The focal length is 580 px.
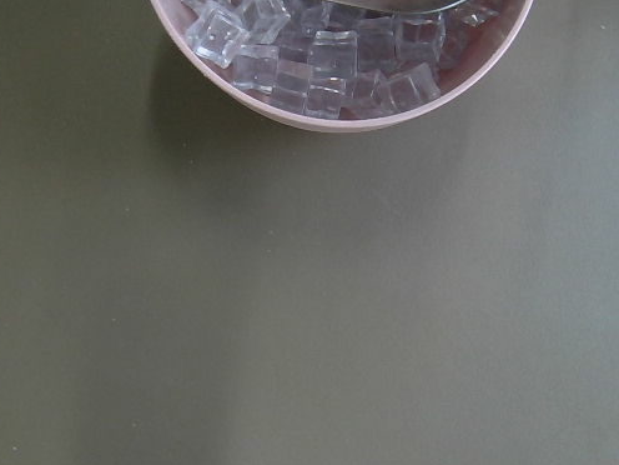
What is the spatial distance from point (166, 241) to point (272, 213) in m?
0.07

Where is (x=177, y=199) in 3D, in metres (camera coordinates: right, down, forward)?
(-0.083, -0.021, 0.365)

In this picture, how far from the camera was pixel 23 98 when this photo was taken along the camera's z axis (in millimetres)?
367

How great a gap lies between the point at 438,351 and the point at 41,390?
0.24 metres

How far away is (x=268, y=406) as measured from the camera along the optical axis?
355 millimetres

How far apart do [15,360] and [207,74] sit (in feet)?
0.70

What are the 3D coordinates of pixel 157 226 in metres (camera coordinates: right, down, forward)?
(-0.095, -0.003, 0.363)

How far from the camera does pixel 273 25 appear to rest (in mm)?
319

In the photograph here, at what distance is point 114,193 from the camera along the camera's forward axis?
0.36m

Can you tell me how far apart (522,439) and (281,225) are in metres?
0.20

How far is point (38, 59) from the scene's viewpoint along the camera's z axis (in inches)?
14.55

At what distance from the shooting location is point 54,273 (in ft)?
1.17

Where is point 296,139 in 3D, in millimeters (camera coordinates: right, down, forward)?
(-8, -60, 372)

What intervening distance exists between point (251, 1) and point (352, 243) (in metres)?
0.15

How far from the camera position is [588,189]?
37.5 centimetres

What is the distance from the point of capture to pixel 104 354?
0.35 m

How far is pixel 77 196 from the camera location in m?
0.36

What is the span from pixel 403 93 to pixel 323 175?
8.3cm
